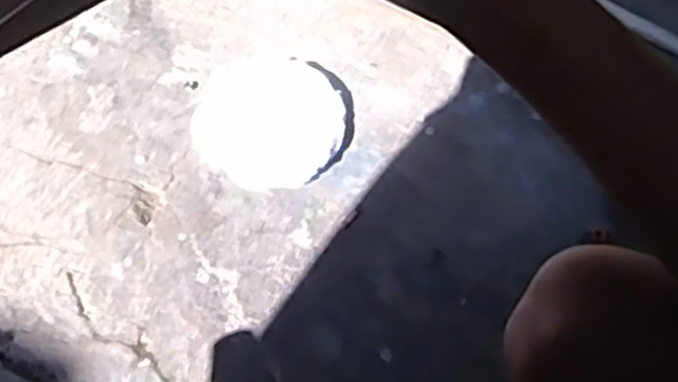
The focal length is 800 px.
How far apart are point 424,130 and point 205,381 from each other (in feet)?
1.17

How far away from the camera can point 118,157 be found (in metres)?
0.87

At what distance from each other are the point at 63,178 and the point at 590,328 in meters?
0.61

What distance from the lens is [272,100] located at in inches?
35.15

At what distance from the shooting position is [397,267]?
811mm

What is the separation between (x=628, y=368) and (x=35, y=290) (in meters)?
0.59

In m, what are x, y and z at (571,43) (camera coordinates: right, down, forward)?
(0.103, -0.065, 0.358)

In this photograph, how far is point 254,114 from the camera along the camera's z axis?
2.916 feet

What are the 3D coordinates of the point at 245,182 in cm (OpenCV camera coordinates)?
(-10.0, -0.9, 85.3)

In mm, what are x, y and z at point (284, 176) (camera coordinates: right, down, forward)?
(-58, -16, 854)

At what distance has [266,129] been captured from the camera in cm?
87.8

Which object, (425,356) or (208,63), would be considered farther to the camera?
(208,63)

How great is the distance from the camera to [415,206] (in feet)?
2.80

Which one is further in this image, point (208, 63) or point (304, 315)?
point (208, 63)

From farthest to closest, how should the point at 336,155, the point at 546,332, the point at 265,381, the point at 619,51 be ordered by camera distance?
the point at 336,155, the point at 265,381, the point at 546,332, the point at 619,51

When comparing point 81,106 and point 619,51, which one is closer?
point 619,51

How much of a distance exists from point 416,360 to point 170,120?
37.8 cm

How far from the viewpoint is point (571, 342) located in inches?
16.83

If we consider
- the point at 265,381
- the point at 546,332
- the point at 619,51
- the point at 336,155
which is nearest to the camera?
the point at 619,51

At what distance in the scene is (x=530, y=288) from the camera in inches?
18.28

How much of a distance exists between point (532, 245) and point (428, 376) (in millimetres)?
190

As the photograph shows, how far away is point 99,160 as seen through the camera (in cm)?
86.2

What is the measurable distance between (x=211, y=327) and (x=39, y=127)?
0.981 ft
